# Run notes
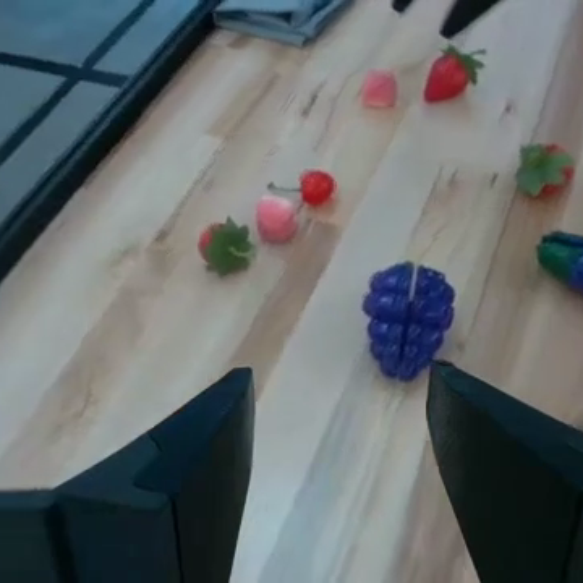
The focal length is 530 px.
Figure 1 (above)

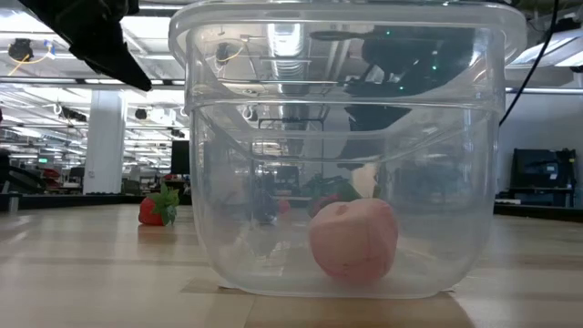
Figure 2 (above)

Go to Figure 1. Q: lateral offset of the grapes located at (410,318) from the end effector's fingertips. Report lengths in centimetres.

right by 5.3 cm

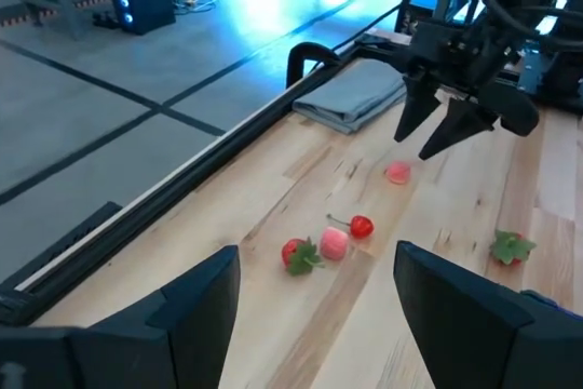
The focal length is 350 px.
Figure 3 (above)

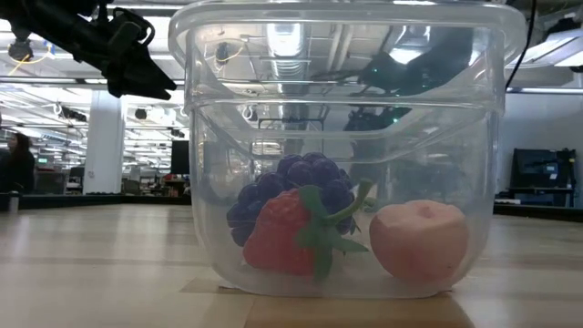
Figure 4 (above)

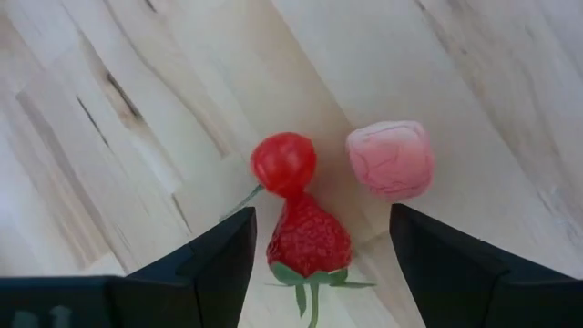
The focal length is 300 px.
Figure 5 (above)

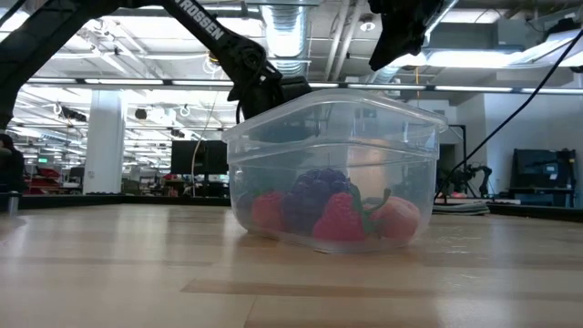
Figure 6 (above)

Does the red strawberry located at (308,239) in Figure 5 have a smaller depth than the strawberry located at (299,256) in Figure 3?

yes

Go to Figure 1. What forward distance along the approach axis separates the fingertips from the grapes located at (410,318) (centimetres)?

16.0 cm

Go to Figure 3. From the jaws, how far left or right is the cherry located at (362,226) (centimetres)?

right by 7.2 cm

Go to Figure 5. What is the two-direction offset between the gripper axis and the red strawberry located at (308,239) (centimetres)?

left by 0.5 cm, down by 0.3 cm

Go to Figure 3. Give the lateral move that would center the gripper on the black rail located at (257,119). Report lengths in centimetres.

left by 5.0 cm

